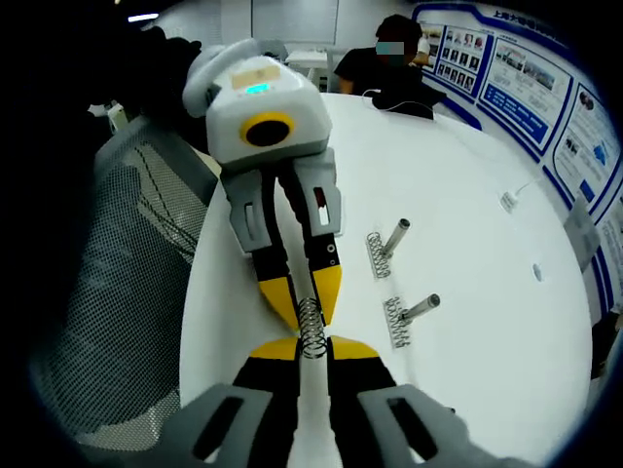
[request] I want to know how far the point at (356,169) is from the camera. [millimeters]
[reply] Somewhere near 317 millimeters.
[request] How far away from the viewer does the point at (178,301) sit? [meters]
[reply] Its depth is about 0.211 meters.
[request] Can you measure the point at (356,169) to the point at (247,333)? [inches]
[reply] Around 11.1 inches.
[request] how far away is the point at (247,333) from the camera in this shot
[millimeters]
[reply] Depth: 175 millimeters.
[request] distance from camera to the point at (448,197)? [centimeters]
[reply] 30.0 centimeters or so.
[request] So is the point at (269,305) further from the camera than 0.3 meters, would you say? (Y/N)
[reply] N.
